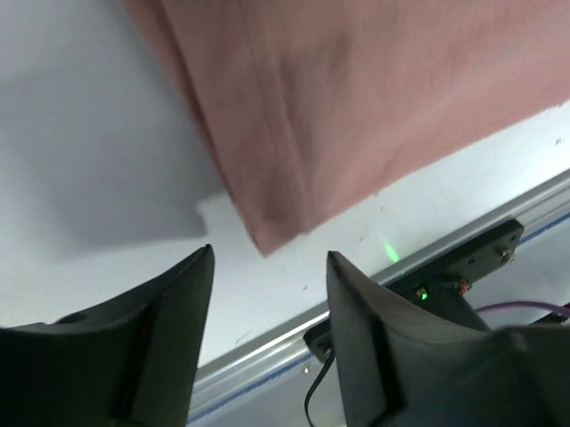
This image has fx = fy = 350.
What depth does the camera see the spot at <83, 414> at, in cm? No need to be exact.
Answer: 6 centimeters.
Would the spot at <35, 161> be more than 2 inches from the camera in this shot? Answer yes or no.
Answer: Yes.
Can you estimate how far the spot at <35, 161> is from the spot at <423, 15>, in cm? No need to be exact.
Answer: 14 centimeters.
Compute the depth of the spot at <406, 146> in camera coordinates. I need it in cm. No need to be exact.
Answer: 17 centimeters.
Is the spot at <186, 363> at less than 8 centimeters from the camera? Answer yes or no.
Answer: No.
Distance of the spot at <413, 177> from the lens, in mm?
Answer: 191 millimeters.
